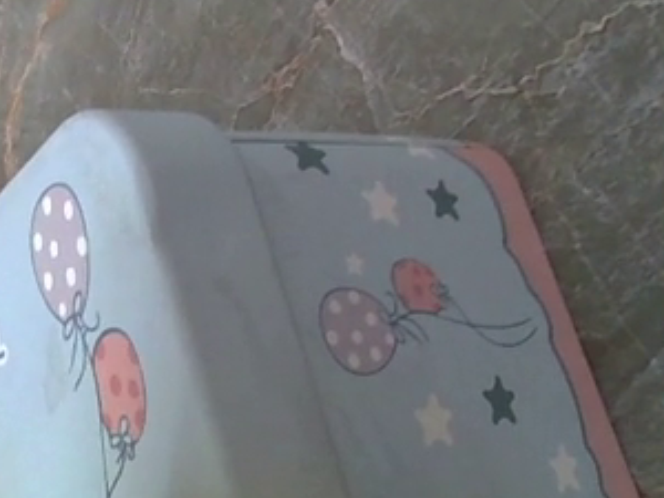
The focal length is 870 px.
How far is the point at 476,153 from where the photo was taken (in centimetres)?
13.8

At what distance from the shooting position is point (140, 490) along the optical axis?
0.309 ft

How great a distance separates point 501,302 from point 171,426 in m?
0.055

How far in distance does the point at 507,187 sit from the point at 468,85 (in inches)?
0.93

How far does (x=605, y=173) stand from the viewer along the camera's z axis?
5.33 inches

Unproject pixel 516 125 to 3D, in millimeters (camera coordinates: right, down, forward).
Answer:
(31, -21, 146)

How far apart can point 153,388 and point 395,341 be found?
0.031 metres

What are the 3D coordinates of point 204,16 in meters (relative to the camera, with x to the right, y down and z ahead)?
(-0.031, -0.056, 0.205)

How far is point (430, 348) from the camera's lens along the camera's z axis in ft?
0.364

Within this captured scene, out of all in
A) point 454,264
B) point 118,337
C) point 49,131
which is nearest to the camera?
point 118,337

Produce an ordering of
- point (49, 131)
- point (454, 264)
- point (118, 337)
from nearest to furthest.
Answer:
point (118, 337) → point (454, 264) → point (49, 131)

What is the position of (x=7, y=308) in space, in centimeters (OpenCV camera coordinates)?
(-4.4, 0.8, 11.4)

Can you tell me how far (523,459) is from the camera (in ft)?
0.376

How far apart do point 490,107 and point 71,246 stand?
3.12 inches

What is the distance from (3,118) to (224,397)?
0.234 meters

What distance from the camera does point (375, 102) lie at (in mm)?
168

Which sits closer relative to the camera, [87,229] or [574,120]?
[87,229]

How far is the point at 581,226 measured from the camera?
0.139 meters

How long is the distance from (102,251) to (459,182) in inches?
2.24

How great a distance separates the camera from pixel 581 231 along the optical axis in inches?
5.46

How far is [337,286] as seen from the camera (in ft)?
0.342

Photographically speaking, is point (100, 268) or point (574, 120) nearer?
point (100, 268)
